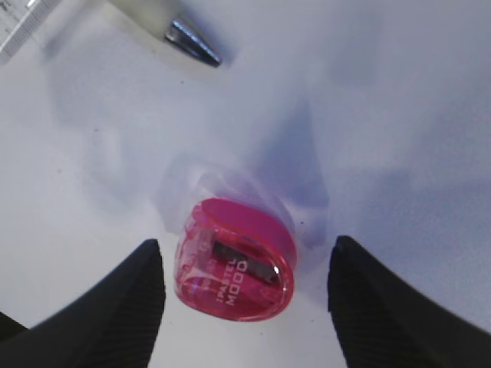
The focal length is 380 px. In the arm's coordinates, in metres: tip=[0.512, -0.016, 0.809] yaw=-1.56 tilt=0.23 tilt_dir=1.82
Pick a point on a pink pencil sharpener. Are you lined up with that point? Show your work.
Pink pencil sharpener: at (234, 271)
Where the gripper would land: (243, 248)
Offset right in the image: about -0.002 m
Offset up in the image: about -0.006 m
Image right, in the arm's axes = (cos(yaw), sin(yaw)) = (cos(-1.56), sin(-1.56)) = (0.011, -1.000)
Image up, in the arm's axes = (-sin(yaw), cos(yaw)) = (1.000, 0.011)
Move = offset right * image right + offset up * image up = -0.002 * (0.011, -1.000) + (-0.006) * (1.000, 0.011) = (-0.006, 0.002) m
Target = tip + move = (0.512, -0.016) + (-0.006, 0.002) = (0.506, -0.014) m
Distance to move = sqrt((-0.006)^2 + 0.002^2) = 0.006 m
Lined up (within 0.02 m)? 0.006 < 0.02, so yes
